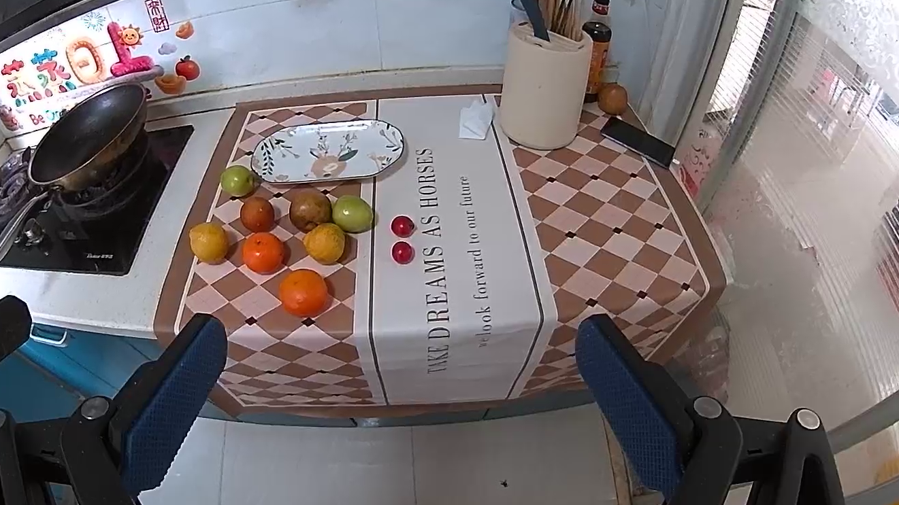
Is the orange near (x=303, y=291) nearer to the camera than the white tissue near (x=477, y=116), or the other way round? Out of the white tissue near (x=477, y=116) and the orange near (x=303, y=291), closest to the camera is the orange.
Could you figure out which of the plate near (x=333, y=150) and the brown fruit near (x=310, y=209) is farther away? Of the pair the plate near (x=333, y=150) and the brown fruit near (x=310, y=209), the one farther out is the plate.
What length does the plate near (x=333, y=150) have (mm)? At its longest, the plate near (x=333, y=150) measures roughly 282 millimetres.
